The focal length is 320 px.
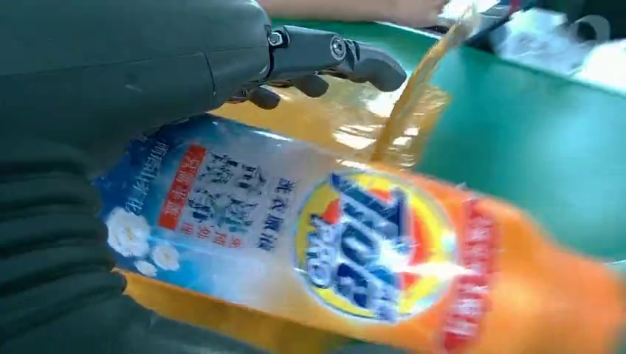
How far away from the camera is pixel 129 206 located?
135 mm

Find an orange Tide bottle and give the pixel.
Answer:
(354, 243)

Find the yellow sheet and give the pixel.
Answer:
(354, 125)
